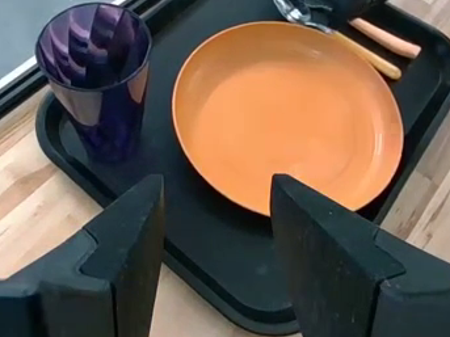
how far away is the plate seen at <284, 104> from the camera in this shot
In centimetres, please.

Maybe 50.6 cm.

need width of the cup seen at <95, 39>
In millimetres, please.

That'd be about 78 mm.

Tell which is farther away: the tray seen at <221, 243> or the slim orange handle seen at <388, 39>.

I'd go with the slim orange handle.

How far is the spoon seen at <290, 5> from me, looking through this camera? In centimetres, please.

That's 58.5 cm.

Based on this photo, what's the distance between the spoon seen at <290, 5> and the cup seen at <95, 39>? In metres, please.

Best guess: 0.325 m.

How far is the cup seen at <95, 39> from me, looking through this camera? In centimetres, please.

The cup seen at <95, 39> sits about 36.5 cm away.

